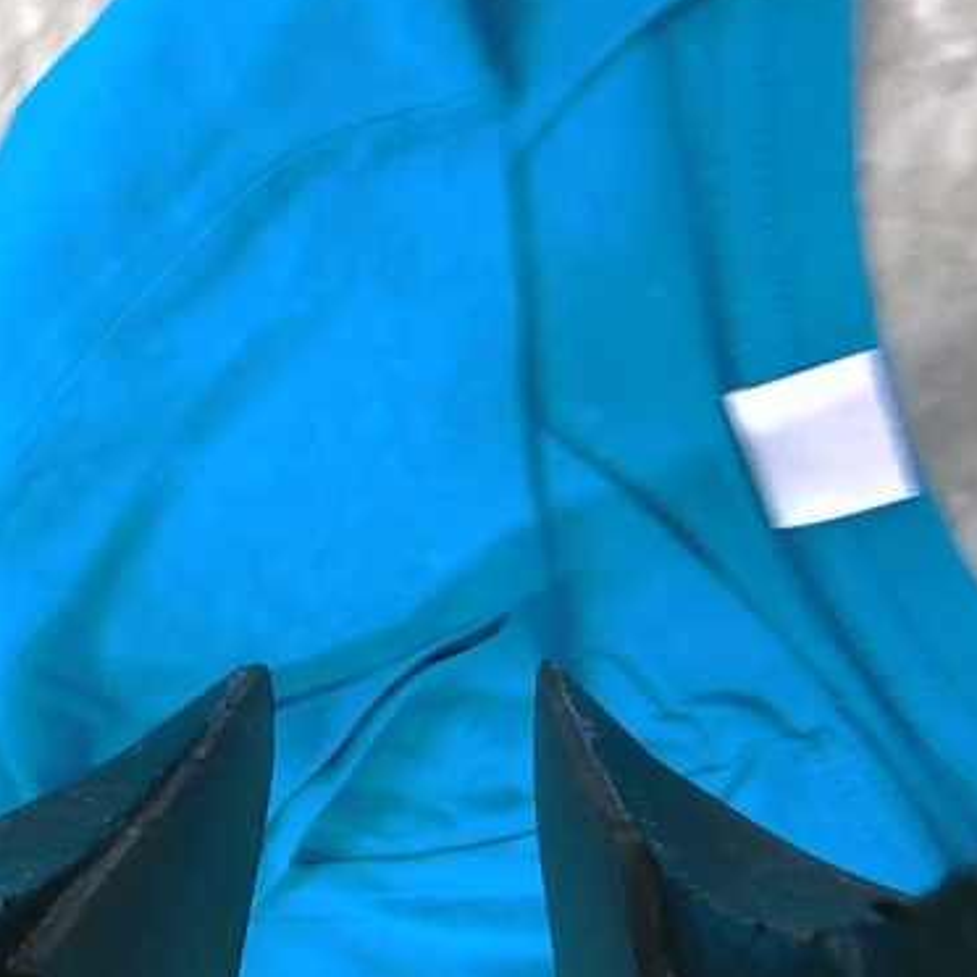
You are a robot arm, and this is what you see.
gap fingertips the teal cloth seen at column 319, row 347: 76 mm.
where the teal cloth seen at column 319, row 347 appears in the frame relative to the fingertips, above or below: Above.
